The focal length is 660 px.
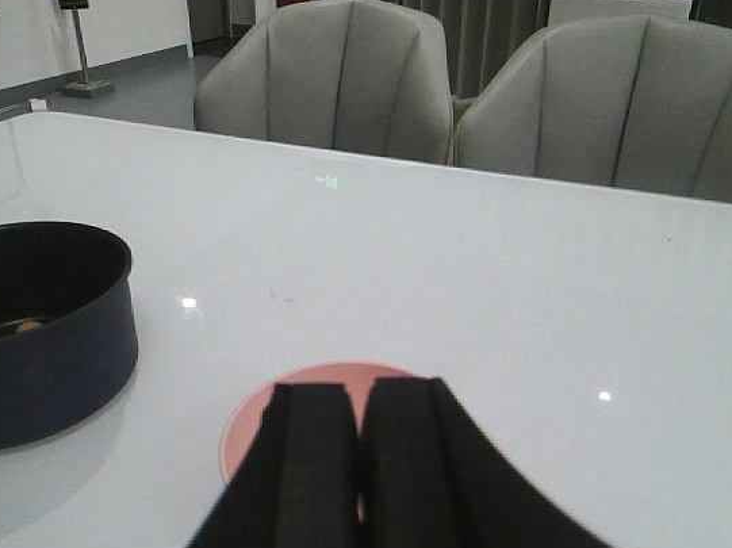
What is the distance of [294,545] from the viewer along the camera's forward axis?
0.074 metres

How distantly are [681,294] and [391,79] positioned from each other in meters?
0.693

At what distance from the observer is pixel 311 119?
1239 millimetres

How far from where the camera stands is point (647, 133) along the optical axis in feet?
3.448

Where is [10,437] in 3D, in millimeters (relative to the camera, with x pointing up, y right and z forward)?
(-101, -220, 413)

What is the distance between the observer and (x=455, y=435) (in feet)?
0.306

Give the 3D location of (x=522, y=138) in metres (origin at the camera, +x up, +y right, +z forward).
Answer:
(0.219, 0.254, 1.083)

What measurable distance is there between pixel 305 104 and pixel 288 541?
1212mm

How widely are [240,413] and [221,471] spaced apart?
0.055m

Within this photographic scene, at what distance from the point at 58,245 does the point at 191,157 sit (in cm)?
42.5

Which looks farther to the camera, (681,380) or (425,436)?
(681,380)

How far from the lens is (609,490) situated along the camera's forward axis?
1.323ft

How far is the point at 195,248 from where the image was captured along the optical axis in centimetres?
67.1

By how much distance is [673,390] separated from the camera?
1.599 ft

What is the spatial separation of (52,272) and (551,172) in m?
0.819

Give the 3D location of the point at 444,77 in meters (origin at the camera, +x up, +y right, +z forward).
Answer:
(0.324, 0.129, 1.096)

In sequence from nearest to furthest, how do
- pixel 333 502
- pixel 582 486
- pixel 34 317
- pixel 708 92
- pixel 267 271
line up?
pixel 333 502
pixel 582 486
pixel 34 317
pixel 267 271
pixel 708 92

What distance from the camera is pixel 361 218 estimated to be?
29.40 inches

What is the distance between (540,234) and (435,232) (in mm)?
111

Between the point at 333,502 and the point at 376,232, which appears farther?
the point at 376,232

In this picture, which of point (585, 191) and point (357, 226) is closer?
point (357, 226)

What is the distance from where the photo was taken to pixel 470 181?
848 millimetres

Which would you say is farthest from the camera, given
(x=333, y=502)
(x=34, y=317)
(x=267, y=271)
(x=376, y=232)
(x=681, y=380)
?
(x=376, y=232)
